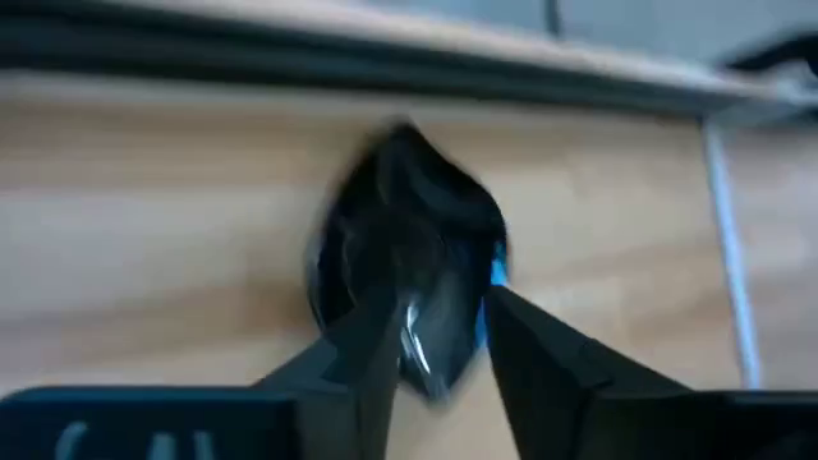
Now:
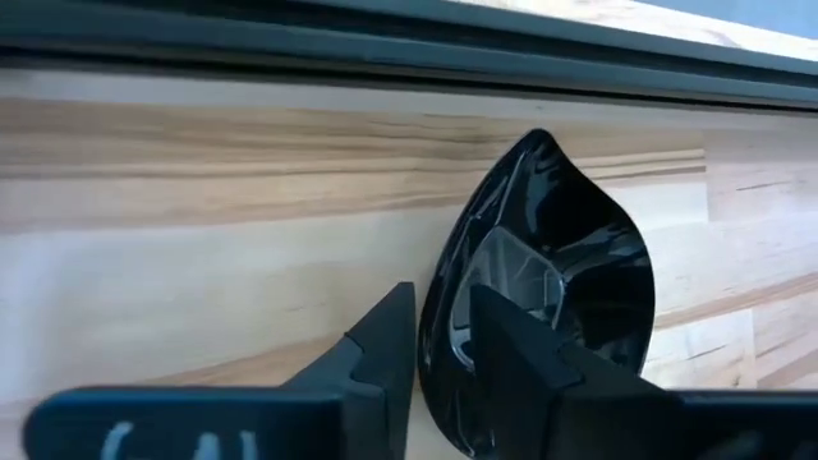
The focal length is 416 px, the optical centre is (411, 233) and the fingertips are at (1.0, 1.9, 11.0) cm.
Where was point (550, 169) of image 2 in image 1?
[418, 153]
